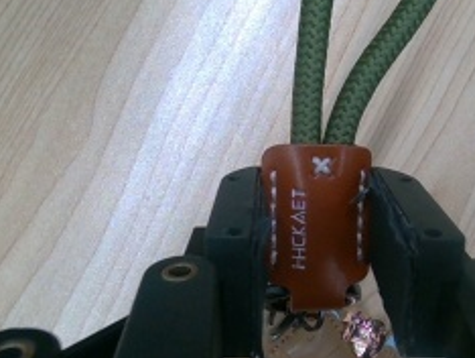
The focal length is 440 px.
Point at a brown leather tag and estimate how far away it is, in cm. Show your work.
Pixel: (313, 175)
Edge pixels: (316, 145), (316, 310)
Size in the image = 310 - 145 = 165 px
True size ≈ 3.4 cm
Distance from the camera = focal length × true size / size in the image = 440 × 3.4 / 165 = 9.1 cm
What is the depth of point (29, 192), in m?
0.159
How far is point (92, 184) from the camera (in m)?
0.161
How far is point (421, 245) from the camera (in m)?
0.075
